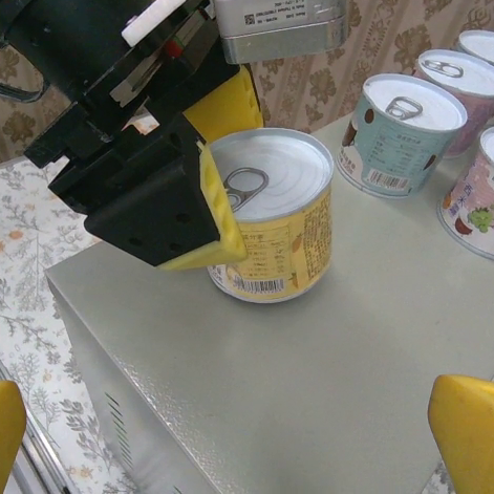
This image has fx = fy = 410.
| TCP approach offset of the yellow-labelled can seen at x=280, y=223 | 3.9 inches |
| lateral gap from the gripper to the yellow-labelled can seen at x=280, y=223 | Right: 1.0 inches |
